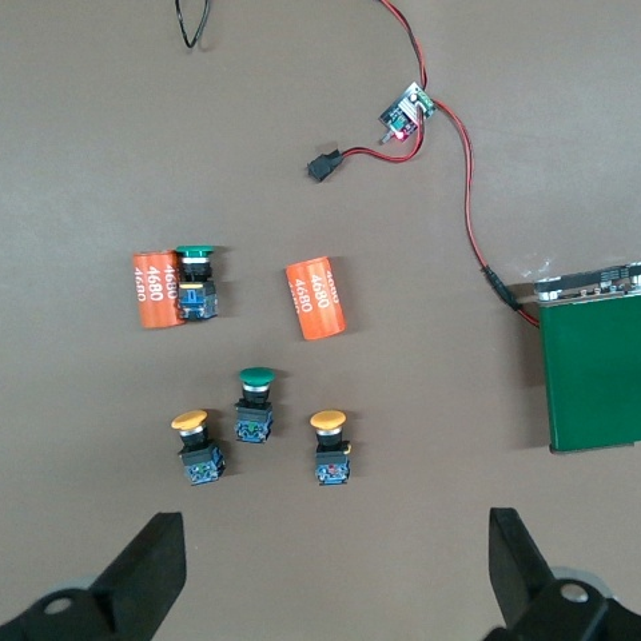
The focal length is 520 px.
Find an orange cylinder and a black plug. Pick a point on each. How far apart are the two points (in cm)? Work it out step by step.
Orange cylinder: pixel (313, 293), depth ~ 52.9 cm
Black plug: pixel (325, 163), depth ~ 53.8 cm
Difference in the image plane ~ 13.6 cm
Depth difference = 53.8 - 52.9 = 0.9 cm
Total distance = sqrt(difference in the image plane**2 + depth difference**2) = sqrt(13.6**2 + 0.9**2) = 13.6 cm
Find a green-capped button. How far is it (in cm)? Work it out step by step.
Pixel: (257, 377)
Edges: (239, 377), (274, 377)
Span in the image = 274 - 239 = 35 px
True span ~ 3.7 cm
Depth = focal length * true span / span in the image = 520 * 3.7 / 35 = 55.0 cm
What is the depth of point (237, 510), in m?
0.614
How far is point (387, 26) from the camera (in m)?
0.527
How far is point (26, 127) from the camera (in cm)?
54.8
